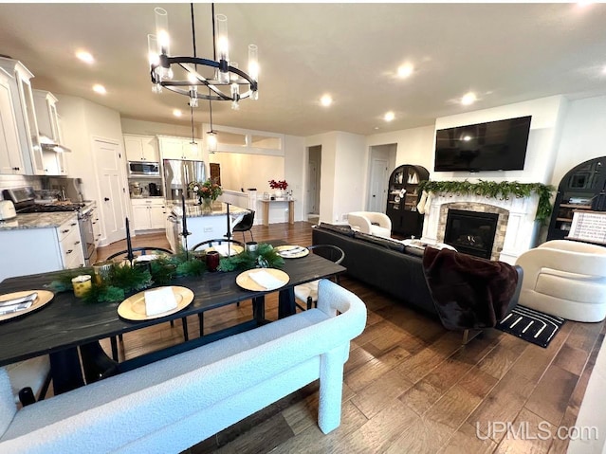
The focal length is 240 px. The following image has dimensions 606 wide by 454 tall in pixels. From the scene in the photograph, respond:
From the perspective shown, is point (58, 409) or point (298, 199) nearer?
point (58, 409)

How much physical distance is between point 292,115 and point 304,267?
4407 mm

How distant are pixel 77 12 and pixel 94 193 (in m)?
3.54

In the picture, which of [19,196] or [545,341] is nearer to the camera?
[545,341]

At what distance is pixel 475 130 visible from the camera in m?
4.43

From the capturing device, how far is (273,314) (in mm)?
2579

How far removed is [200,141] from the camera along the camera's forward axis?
6383 mm

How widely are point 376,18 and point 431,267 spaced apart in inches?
86.7

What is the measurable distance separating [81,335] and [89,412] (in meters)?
0.45

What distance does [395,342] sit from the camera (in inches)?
84.4

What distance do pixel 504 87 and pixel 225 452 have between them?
506cm

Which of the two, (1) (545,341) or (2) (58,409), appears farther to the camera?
(1) (545,341)

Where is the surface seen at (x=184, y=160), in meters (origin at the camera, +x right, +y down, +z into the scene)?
(-2.98, -1.67, 6.02)

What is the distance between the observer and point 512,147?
4.03 m

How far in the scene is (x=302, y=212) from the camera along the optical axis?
8227mm

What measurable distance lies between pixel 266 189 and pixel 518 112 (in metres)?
6.65

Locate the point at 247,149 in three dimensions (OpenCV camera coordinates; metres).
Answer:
(-1.60, -2.25, 6.95)

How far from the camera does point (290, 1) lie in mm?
1870

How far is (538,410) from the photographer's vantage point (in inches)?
60.3

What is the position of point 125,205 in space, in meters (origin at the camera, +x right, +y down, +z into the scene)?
(-4.03, -0.50, 5.46)

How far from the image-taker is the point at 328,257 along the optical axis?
340 centimetres

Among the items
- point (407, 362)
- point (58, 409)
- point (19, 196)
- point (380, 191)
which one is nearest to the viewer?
point (58, 409)

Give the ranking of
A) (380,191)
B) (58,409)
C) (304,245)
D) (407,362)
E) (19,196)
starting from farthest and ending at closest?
(380,191)
(304,245)
(19,196)
(407,362)
(58,409)
